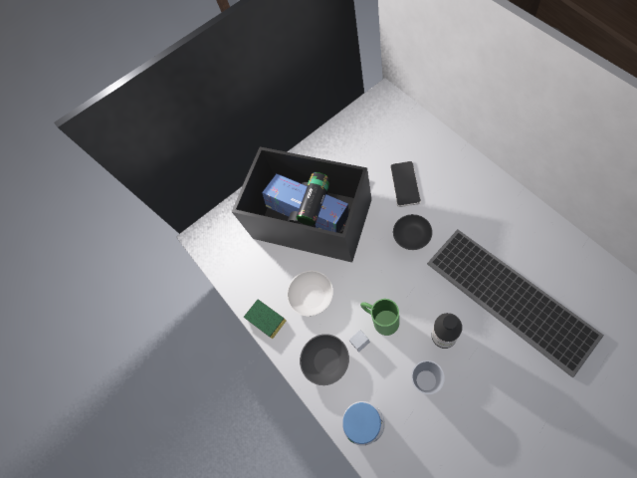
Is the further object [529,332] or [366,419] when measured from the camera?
[529,332]

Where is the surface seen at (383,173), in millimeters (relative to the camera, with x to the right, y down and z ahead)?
(194, -194, 1283)

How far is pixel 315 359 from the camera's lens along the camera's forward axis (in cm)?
109.9

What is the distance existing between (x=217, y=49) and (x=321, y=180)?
0.43m

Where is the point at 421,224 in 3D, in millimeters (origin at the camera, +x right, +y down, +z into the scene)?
(285, -40, 1187)

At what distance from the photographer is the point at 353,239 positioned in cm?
113.7

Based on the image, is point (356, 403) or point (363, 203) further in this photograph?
point (363, 203)

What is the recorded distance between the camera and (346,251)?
112.0 centimetres

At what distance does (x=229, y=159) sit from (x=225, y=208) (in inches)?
8.42

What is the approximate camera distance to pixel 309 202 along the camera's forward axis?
43.48 inches

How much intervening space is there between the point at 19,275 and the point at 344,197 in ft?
5.77

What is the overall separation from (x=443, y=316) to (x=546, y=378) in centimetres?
29.8

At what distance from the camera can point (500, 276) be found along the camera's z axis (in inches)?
42.63

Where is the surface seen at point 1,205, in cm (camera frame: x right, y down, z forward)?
(-160.3, -17.0, 237.9)

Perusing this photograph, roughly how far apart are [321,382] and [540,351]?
529mm

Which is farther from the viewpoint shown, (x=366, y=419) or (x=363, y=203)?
(x=363, y=203)

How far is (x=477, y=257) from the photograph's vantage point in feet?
3.65

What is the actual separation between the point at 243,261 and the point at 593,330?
0.92 metres

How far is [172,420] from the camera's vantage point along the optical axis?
70.20 inches

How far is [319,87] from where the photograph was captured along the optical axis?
1.49 m

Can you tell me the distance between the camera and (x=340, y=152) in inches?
52.71
